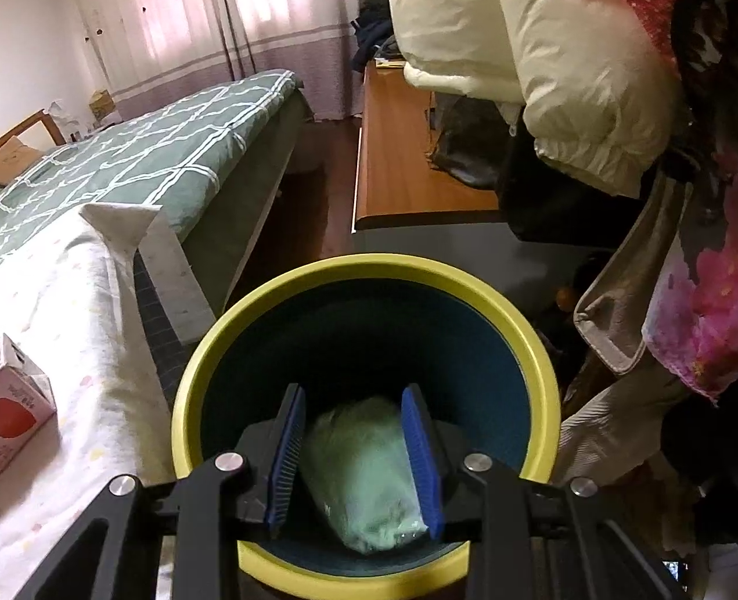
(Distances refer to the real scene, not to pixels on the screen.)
- range point column 500, row 79 to point column 494, row 309: 162mm
- camera range to point column 142, row 420: 172mm
- point column 276, row 205 camera range: 1831mm
- larger camera distance point column 494, row 309 or point column 625, row 450: point column 625, row 450
- point column 265, row 459 camera distance: 77mm
- line length point column 625, row 450 to point column 142, row 420: 444mm
- depth order point column 259, row 528 vs point column 500, row 79 - farther: point column 500, row 79
